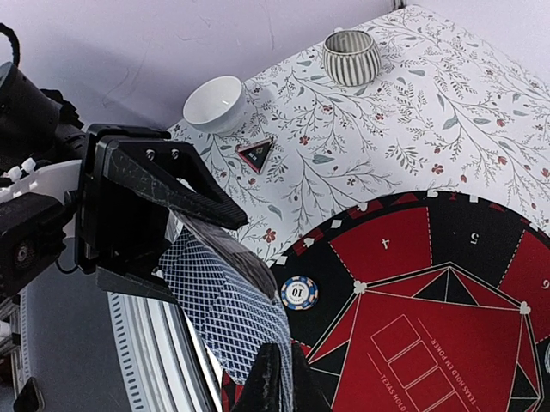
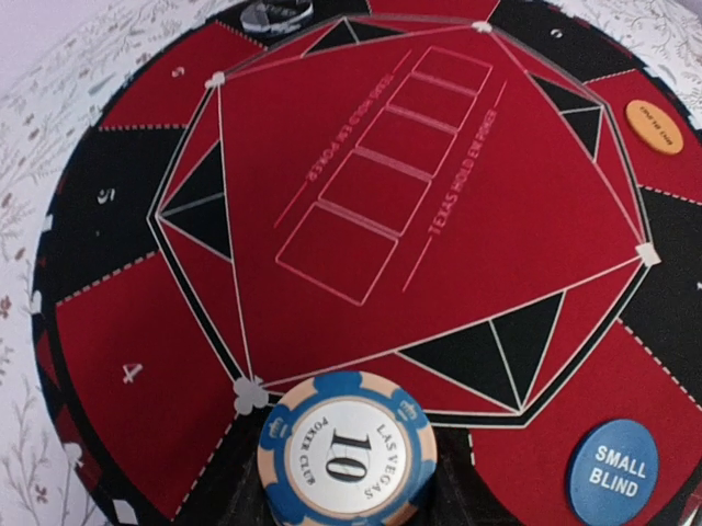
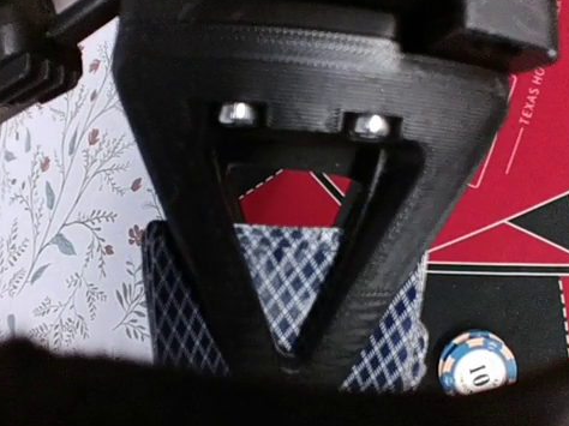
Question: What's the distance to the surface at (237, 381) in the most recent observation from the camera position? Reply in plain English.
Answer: The depth of the surface at (237, 381) in the most recent observation is 7.9 cm.

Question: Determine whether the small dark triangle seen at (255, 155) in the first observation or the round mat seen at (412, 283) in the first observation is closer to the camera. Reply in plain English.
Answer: Between the small dark triangle seen at (255, 155) in the first observation and the round mat seen at (412, 283) in the first observation, the one that comes first in depth is the round mat.

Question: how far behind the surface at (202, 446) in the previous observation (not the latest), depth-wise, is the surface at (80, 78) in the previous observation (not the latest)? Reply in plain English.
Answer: With the surface at (202, 446) in the previous observation (not the latest) set to zero depth, the surface at (80, 78) in the previous observation (not the latest) sits at 13.9 cm.

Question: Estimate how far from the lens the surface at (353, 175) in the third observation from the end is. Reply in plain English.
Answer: From where the picture was taken, the surface at (353, 175) in the third observation from the end is about 39.5 cm away.

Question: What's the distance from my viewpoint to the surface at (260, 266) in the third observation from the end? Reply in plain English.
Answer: In camera coordinates, the surface at (260, 266) in the third observation from the end has a depth of 11.8 cm.

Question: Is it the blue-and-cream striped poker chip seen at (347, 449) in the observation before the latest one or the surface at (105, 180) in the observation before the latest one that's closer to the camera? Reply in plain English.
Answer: Between the blue-and-cream striped poker chip seen at (347, 449) in the observation before the latest one and the surface at (105, 180) in the observation before the latest one, the one closer to the camera is the blue-and-cream striped poker chip seen at (347, 449) in the observation before the latest one.

